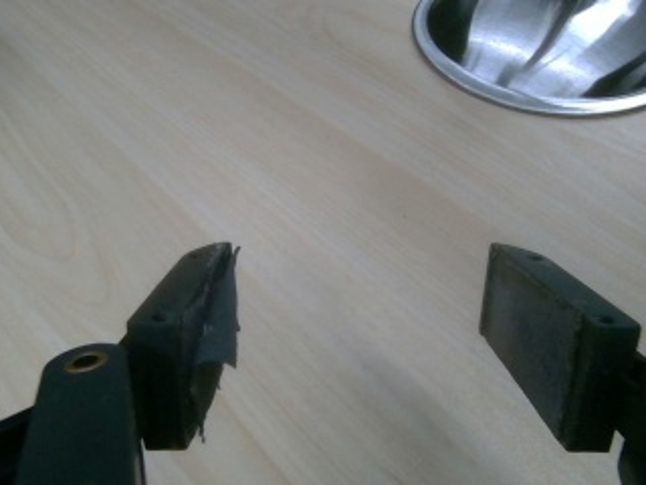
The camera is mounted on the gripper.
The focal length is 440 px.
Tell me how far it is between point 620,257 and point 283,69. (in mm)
182
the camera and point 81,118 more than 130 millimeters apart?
Yep
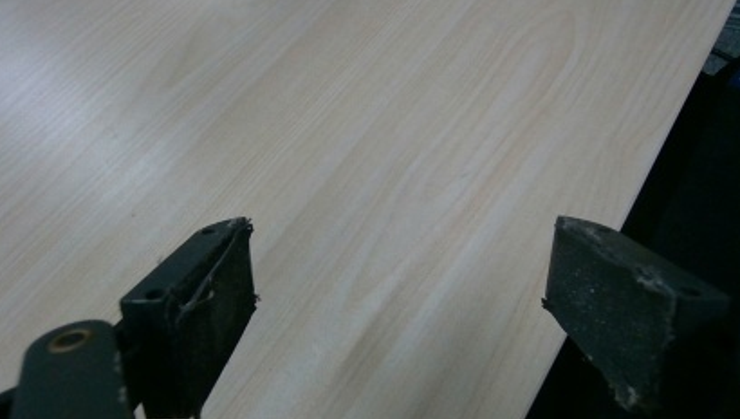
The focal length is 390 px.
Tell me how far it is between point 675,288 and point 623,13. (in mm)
186
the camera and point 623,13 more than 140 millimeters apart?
Yep
